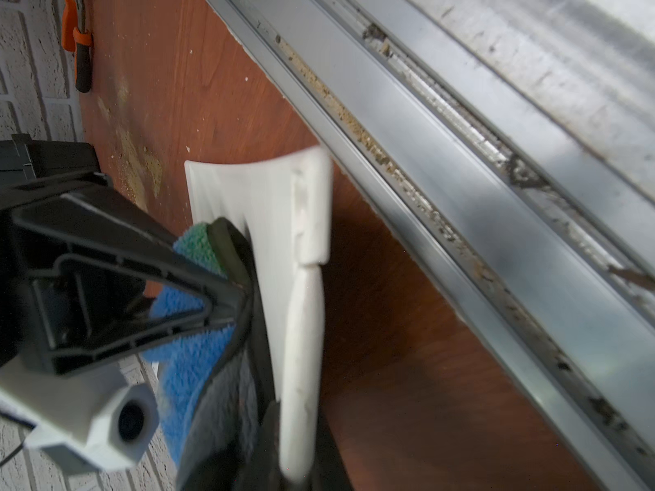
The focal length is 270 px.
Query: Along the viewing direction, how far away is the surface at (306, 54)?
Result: 5.5 inches.
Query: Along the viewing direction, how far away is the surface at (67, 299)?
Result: 4.3 inches.
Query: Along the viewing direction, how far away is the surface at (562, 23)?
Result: 3.3 inches.
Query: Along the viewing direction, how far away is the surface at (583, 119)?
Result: 3.4 inches.
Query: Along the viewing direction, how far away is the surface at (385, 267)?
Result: 5.5 inches.
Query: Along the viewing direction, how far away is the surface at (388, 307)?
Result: 5.6 inches.
